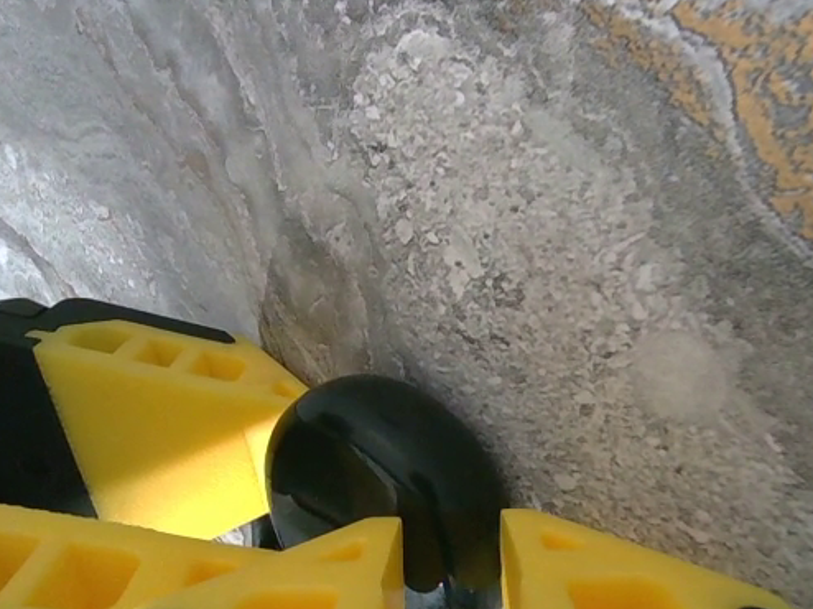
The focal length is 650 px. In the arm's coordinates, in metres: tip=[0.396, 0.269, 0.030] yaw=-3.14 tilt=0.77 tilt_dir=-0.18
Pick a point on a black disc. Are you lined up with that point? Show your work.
Black disc: at (364, 446)
Where the gripper would land if lowered vertically: (452, 542)
Gap right in the picture ≈ -0.015 m
Gap up in the picture ≈ 0.011 m
Picture right, in the arm's axes = (cos(yaw), sin(yaw)) = (cos(-3.14), sin(-3.14)) = (-1.000, -0.002)
Picture up, in the arm's axes = (-sin(yaw), cos(yaw)) = (0.002, -1.000)
Move = gap right × picture right + gap up × picture up = -0.015 × (-1.000, -0.002) + 0.011 × (0.002, -1.000) = (0.015, -0.011) m
Goal = tip + move = (0.396, 0.269) + (0.015, -0.011) = (0.411, 0.258) m
Length of the move = √(0.015² + (-0.011)²) = 0.019 m
Lined up (within 0.02 m)? 0.019 < 0.02, so yes
